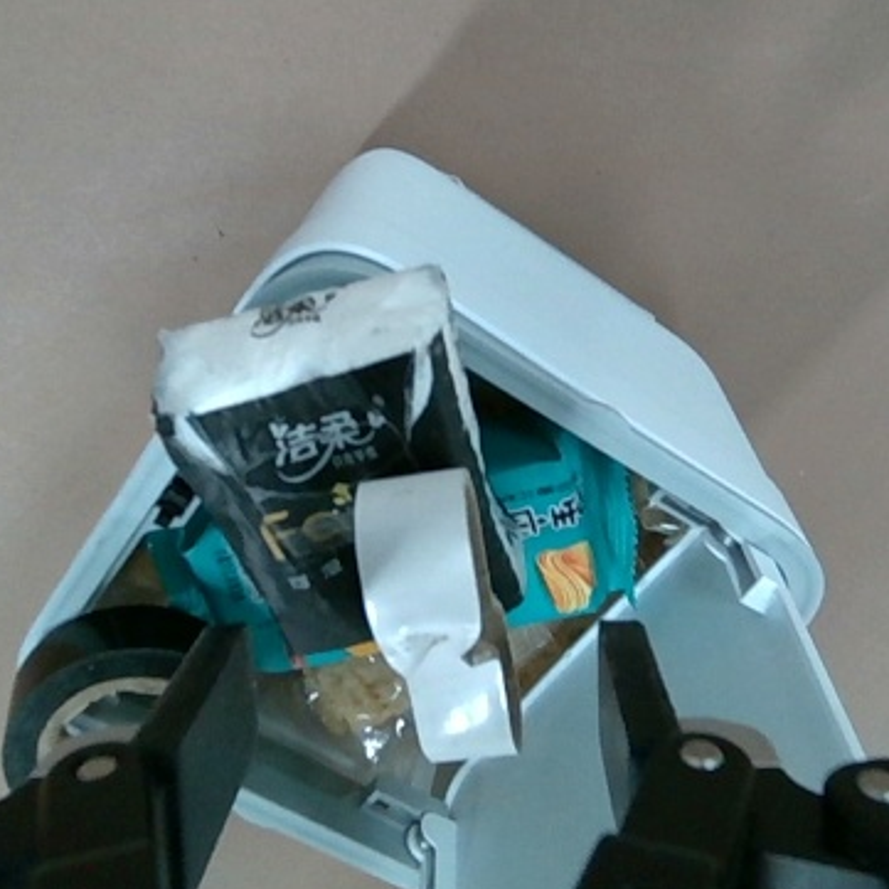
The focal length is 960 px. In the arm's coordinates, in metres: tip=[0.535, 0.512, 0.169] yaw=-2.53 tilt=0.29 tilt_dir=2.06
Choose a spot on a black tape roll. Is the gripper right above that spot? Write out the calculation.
Black tape roll: pixel (99, 671)
Where the gripper would land: (423, 663)
Error right in the picture ≈ -0.075 m
Error up in the picture ≈ -0.032 m
Picture right, in the arm's axes = (cos(yaw), sin(yaw)) = (cos(-2.53), sin(-2.53)) = (-0.819, -0.574)
Picture up, in the arm's axes = (-sin(yaw), cos(yaw)) = (0.574, -0.819)
Move = error right × picture right + error up × picture up = -0.075 × (-0.819, -0.574) + (-0.032) × (0.574, -0.819) = (0.043, 0.069) m
Target = tip + move = (0.535, 0.512) + (0.043, 0.069) = (0.578, 0.581) m
Distance to move = √(0.043² + 0.069²) = 0.081 m
Lined up (within 0.02 m)? 0.081 ≥ 0.02, so no
